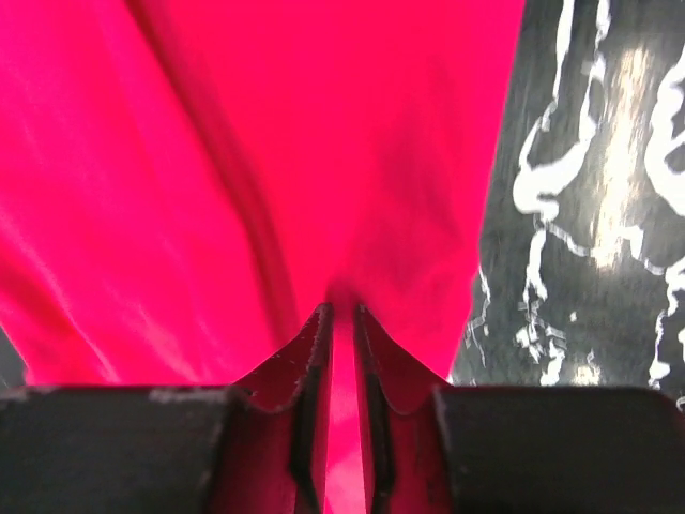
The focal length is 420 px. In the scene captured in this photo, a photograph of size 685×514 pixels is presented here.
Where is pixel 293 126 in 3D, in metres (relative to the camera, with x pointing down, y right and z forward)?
(-0.042, -0.016, 0.130)

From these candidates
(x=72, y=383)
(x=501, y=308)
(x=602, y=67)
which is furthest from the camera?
(x=72, y=383)

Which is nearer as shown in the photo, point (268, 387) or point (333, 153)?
point (268, 387)

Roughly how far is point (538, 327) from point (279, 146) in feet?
0.378

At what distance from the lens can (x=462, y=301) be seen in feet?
0.491

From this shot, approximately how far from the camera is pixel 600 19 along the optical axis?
0.115 m

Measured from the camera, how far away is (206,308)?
0.156 meters

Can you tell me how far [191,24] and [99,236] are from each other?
81 millimetres

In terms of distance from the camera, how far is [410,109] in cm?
12.3

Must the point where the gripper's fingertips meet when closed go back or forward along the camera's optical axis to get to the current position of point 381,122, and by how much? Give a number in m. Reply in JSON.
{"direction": "back", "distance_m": 0.024}

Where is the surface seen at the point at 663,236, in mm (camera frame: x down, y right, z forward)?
(-9, 106, 139)

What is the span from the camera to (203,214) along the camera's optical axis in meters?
0.140

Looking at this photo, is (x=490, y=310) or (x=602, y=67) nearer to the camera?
(x=602, y=67)

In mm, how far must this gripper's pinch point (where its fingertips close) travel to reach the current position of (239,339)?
42

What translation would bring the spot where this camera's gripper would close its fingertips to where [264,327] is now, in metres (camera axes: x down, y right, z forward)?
(0.005, -0.029, 0.008)

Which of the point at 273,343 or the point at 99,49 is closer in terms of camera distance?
the point at 99,49

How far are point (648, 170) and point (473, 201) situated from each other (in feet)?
0.180

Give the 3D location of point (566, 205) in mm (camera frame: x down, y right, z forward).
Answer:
(-19, 73, 138)

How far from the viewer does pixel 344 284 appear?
0.149m

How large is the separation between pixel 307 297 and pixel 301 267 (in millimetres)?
12

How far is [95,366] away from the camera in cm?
17.8

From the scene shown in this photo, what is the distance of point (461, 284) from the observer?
0.146 meters

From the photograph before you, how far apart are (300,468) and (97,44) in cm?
13.3

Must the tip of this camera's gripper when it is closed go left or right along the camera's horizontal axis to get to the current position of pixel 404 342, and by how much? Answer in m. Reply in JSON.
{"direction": "right", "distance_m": 0.023}

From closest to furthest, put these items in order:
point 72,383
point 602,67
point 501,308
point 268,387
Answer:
point 268,387 < point 602,67 < point 501,308 < point 72,383

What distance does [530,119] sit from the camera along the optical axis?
0.419 ft

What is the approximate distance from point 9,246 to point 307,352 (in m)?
0.134
